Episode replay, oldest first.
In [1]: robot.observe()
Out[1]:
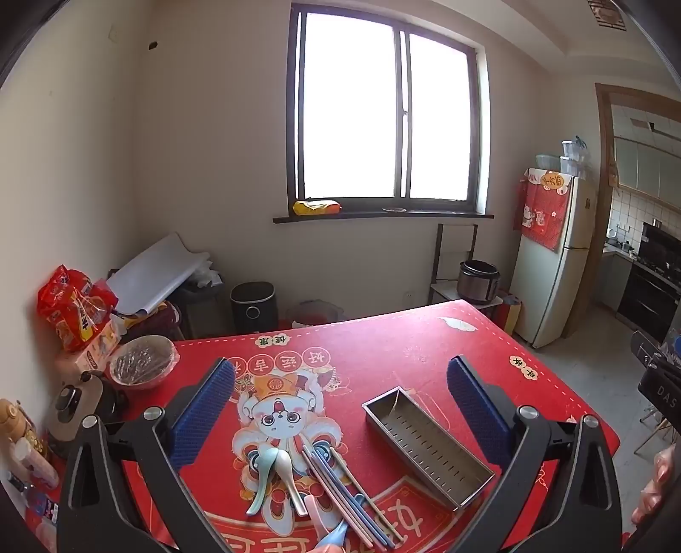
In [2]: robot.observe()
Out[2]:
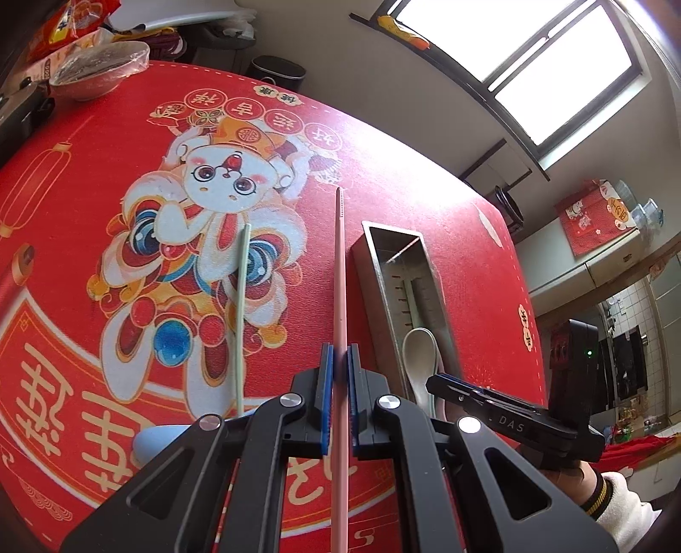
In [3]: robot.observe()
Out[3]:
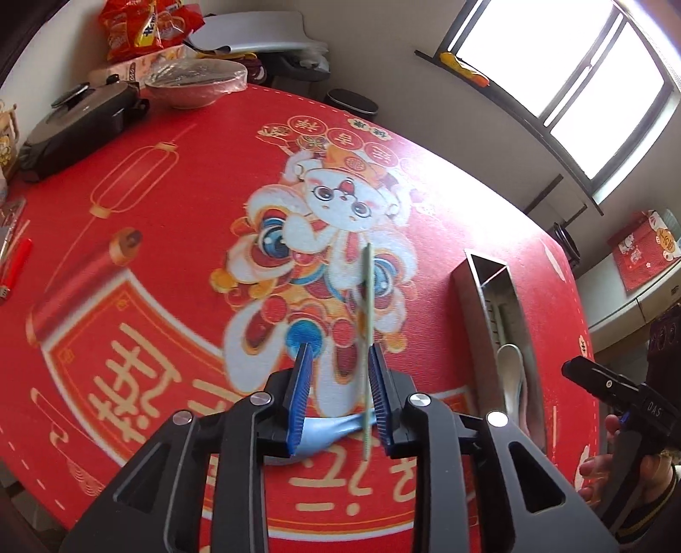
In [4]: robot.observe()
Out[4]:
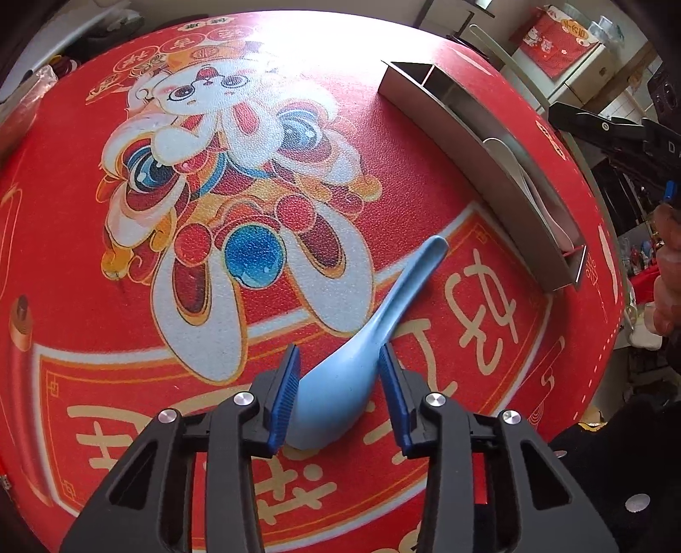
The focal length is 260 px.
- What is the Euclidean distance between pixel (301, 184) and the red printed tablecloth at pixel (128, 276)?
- 0.12 m
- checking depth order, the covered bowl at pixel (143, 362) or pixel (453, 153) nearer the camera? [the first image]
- the covered bowl at pixel (143, 362)
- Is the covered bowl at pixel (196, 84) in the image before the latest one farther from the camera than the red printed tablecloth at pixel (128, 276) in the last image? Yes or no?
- yes
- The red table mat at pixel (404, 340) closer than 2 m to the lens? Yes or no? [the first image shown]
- yes
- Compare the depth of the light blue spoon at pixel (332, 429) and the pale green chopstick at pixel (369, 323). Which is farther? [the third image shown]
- the pale green chopstick
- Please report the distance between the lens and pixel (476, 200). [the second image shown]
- 0.62 m
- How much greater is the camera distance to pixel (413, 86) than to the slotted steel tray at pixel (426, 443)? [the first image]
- 0.89 m
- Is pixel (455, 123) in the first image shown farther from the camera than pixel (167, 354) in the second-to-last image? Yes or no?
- yes
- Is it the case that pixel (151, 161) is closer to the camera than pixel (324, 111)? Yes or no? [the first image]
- yes
